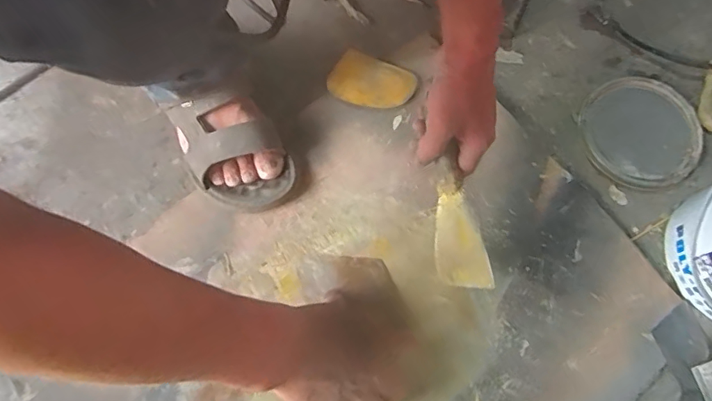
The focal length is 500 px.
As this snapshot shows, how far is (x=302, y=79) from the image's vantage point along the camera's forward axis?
63.3 centimetres

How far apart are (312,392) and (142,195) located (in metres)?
0.310

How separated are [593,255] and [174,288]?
39.5 cm

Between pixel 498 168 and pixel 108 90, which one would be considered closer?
pixel 498 168

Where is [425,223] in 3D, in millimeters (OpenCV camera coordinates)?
(77, 23, 535)

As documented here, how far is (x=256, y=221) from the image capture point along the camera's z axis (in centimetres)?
56.0

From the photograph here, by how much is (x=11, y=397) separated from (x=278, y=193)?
0.996 ft

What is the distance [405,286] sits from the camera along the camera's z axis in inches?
20.44

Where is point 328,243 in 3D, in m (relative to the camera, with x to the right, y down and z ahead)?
(-0.025, 0.043, 0.542)

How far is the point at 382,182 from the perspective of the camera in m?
0.553

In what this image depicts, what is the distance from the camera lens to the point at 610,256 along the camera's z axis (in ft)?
1.636

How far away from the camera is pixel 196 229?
22.24 inches

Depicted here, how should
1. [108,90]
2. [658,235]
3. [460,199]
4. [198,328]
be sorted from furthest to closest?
1. [108,90]
2. [658,235]
3. [460,199]
4. [198,328]

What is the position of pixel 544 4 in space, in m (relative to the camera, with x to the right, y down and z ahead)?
(0.247, -0.256, 0.602)

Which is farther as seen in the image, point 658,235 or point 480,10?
point 658,235

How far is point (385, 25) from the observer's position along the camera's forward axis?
24.61 inches

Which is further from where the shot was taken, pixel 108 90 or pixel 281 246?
pixel 108 90

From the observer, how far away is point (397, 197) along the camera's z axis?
546 mm

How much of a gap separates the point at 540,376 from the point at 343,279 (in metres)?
0.216

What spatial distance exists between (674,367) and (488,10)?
39.0 centimetres

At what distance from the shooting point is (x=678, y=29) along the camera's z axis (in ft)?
1.904

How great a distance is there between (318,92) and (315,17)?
0.101 meters

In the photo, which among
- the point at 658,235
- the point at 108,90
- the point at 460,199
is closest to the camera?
the point at 460,199
